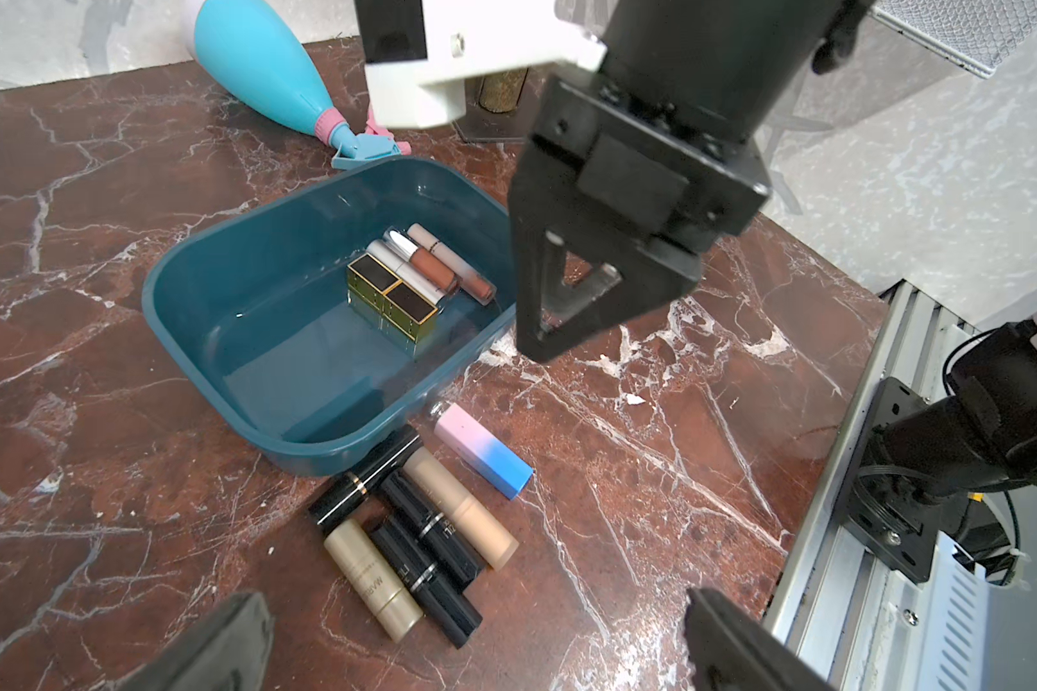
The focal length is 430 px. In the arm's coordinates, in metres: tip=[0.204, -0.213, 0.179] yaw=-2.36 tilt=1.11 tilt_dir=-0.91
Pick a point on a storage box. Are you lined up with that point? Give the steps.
Storage box: at (285, 366)
Going straight down, the gripper lands at: (397, 663)
Offset right in the picture ≈ -0.095 m
Offset up in the picture ≈ 0.162 m
Picture right, in the arm's axes = (cos(yaw), sin(yaw)) = (cos(-2.36), sin(-2.36)) = (-0.710, -0.704)
Picture up, in the arm's axes = (-sin(yaw), cos(yaw)) = (0.704, -0.710)
Move = offset right · picture right + offset up · picture up = -0.095 · (-0.710, -0.704) + 0.162 · (0.704, -0.710) = (0.181, -0.048) m
Target = tip + move = (0.204, -0.213) + (0.181, -0.048) = (0.385, -0.261) m
Length of the move = √(0.181² + (-0.048)²) = 0.187 m
Lined up (within 0.02 m)? 0.187 ≥ 0.02, so no
